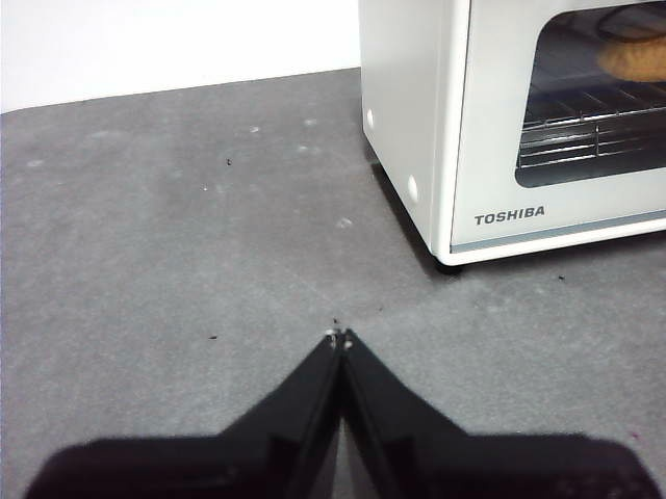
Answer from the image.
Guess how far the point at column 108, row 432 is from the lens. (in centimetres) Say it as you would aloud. twenty-four centimetres
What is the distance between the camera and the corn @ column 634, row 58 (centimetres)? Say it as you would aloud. twenty-five centimetres
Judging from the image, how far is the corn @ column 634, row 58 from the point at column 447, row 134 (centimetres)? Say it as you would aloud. eleven centimetres
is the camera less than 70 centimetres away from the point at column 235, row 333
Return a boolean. true
